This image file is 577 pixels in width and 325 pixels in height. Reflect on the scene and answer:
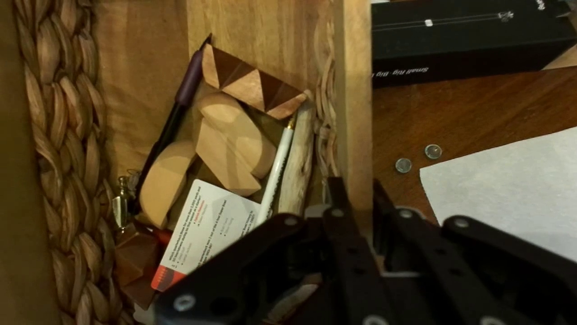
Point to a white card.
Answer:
(212,221)

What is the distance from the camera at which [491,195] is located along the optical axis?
39.7 centimetres

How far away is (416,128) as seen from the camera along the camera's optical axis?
439 millimetres

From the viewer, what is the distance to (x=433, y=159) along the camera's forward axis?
421mm

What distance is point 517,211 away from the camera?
1.272ft

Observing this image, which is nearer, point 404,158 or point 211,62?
point 211,62

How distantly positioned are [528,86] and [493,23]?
0.351 feet

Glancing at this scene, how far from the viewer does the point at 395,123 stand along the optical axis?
0.443m

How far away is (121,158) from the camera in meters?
0.233

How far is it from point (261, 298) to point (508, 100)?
0.478m

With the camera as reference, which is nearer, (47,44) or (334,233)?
(334,233)

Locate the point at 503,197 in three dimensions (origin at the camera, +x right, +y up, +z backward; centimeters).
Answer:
(25.3, -4.0, -39.6)

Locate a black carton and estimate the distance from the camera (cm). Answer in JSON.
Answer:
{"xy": [464, 47], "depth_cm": 40.8}

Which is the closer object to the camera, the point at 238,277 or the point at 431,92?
the point at 238,277

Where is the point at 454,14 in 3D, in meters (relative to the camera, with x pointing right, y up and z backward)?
(0.211, 0.194, -0.428)

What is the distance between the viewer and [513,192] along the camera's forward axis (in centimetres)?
39.6

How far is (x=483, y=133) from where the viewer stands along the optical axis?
16.99 inches

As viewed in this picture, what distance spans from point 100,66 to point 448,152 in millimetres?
389

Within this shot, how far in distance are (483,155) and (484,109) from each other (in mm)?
71
